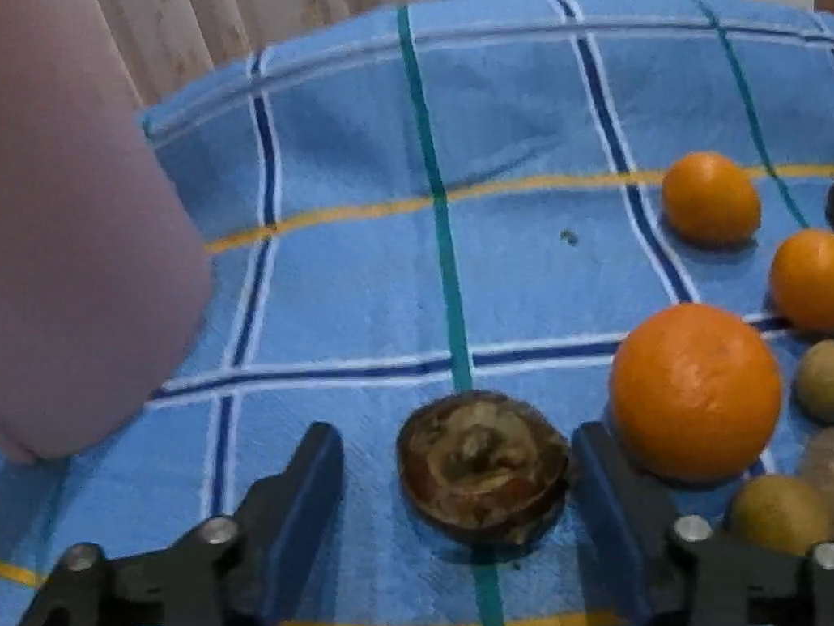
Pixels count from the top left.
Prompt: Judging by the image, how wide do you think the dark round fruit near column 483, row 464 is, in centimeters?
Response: roughly 3.9 centimeters

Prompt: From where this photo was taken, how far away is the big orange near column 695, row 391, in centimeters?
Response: roughly 10.0 centimeters

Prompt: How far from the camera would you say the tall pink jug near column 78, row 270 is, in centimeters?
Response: roughly 12.2 centimeters

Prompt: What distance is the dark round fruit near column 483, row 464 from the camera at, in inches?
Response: roughly 4.1 inches

